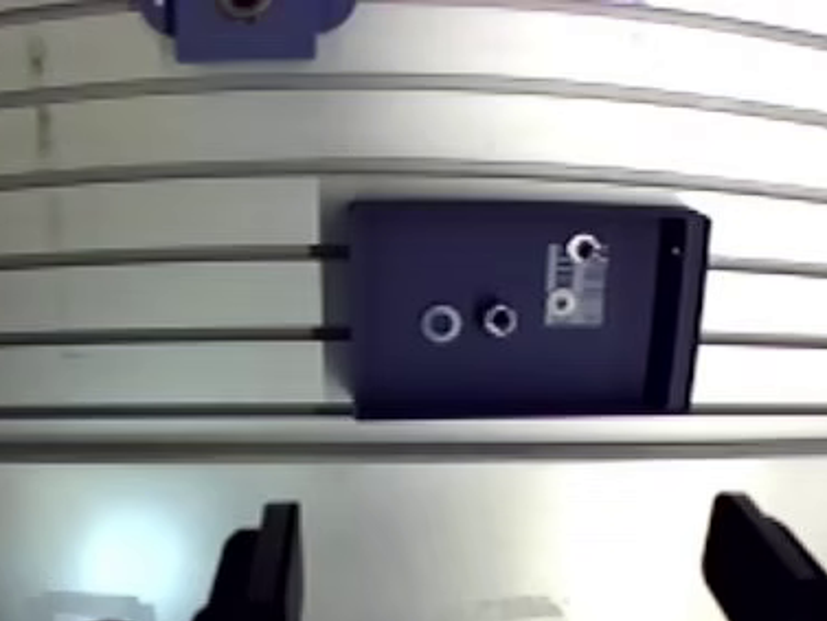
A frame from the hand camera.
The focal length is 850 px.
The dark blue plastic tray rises 2.8 cm from the work surface.
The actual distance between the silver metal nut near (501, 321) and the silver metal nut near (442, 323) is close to 3.5 cm.
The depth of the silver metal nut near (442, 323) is 49.5 cm.
